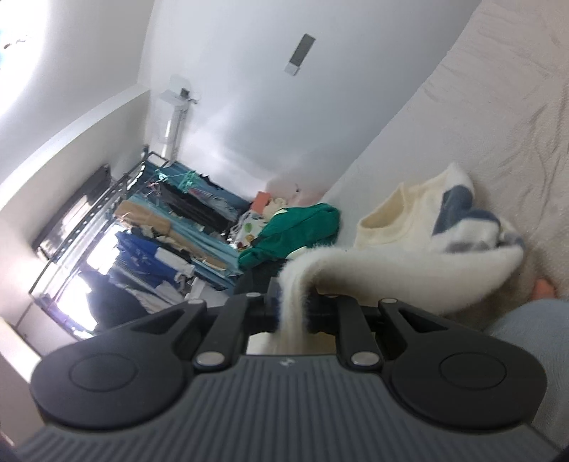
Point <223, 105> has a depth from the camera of 1.85 m.
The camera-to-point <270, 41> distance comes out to 1.44 m.
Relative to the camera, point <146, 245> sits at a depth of 1.45 m.
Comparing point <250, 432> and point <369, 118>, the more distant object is point <369, 118>.
